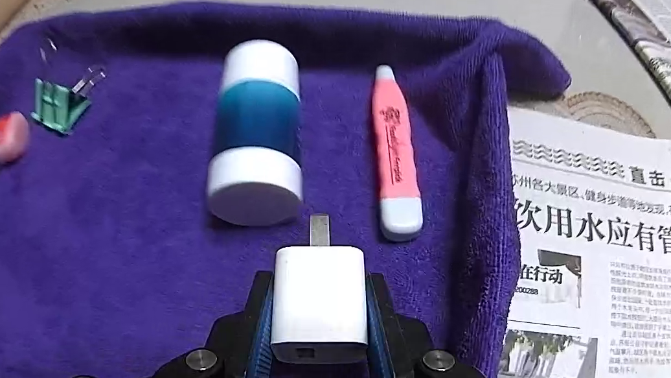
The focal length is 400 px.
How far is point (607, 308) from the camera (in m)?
0.13
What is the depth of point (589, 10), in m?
0.24
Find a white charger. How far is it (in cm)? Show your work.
Position in the image: (320, 280)
Opposite edges: (273, 289), (365, 289)
Size in pixels = 365 - 273 = 92 px
Actual size ≈ 2.4 cm
Depth = focal length · actual size / size in pixels = 400 · 2.4 / 92 = 10.4 cm
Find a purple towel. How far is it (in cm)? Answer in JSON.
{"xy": [86, 257], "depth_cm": 16.1}
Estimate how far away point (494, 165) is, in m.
0.13
